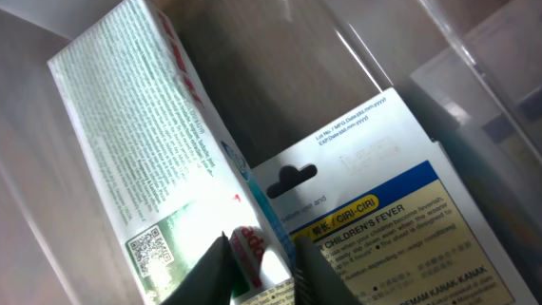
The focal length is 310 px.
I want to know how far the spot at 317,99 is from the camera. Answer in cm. It's roughly 13.8 cm from the lens.
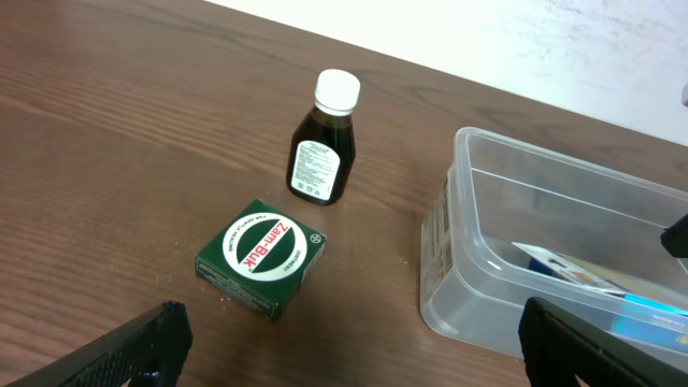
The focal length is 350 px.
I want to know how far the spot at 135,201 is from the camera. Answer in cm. It's roughly 26.7 cm from the lens.
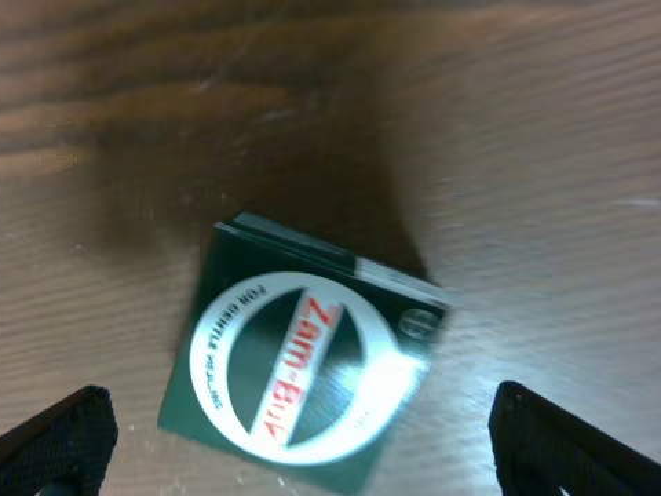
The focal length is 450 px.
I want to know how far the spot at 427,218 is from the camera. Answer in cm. It's roughly 13.4 cm from the lens.
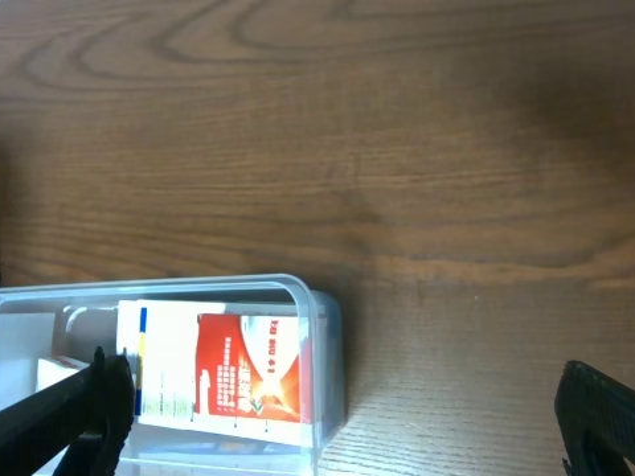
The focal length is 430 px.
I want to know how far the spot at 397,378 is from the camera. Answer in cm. It's roughly 31.9 cm from the lens.
